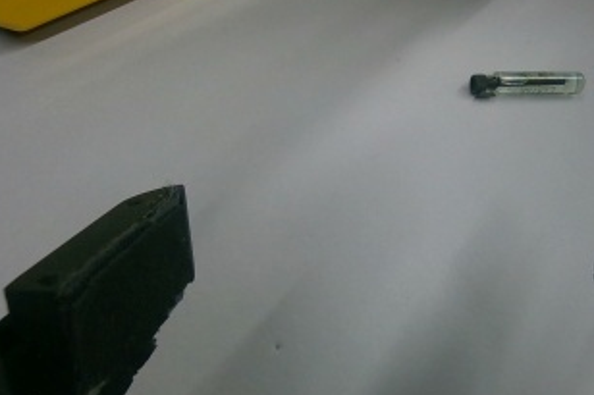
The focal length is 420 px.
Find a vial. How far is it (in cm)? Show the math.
Pixel: (527, 85)
Edge pixels: (469, 86), (585, 81)
Span in pixels = √((585 - 469)² + (86 - 81)²) = 116 px
Actual span ≈ 5.4 cm
Depth = focal length · actual span / span in pixels = 420 · 5.4 / 116 = 19.6 cm
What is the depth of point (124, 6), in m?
0.203
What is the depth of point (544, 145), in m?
0.176
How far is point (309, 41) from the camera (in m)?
0.200
